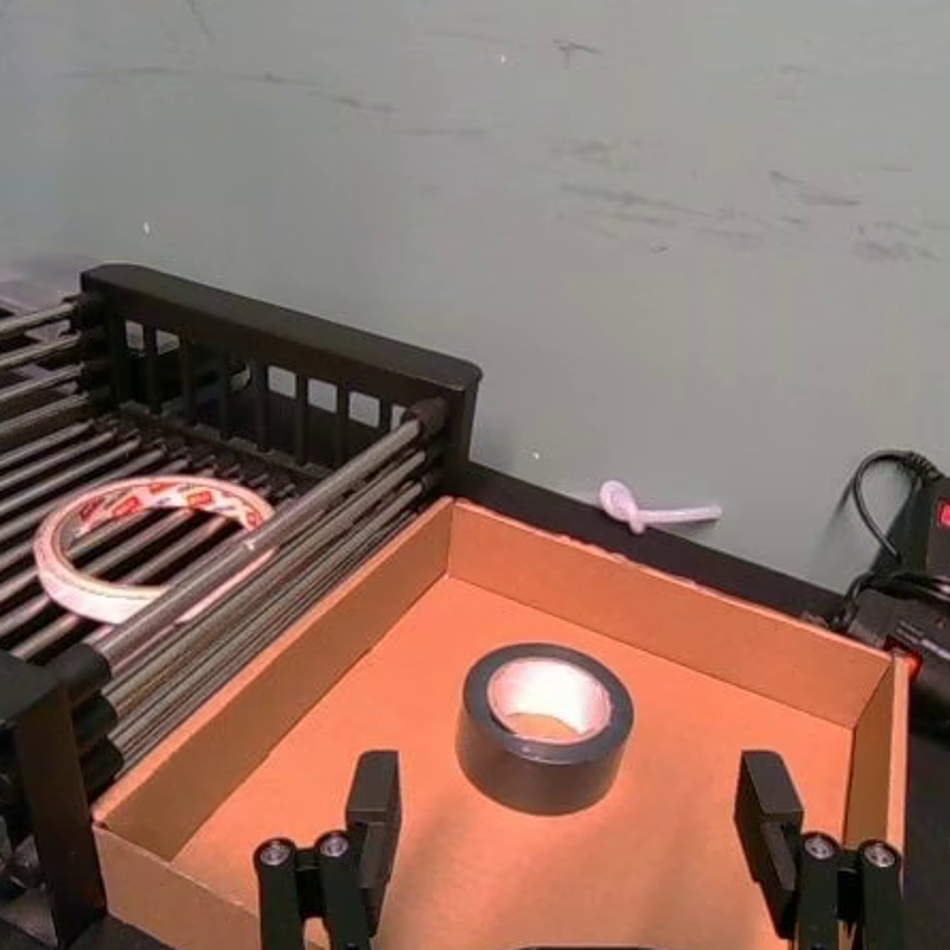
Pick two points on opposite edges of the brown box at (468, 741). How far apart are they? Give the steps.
Physical size ≈ 23.8 cm
Opposite edges: (154, 752), (903, 728)
Apparent size = √((903 − 154)² + (752 − 728)²) = 749 px
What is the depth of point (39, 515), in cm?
36.1
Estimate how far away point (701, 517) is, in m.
0.45
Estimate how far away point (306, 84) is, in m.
0.45
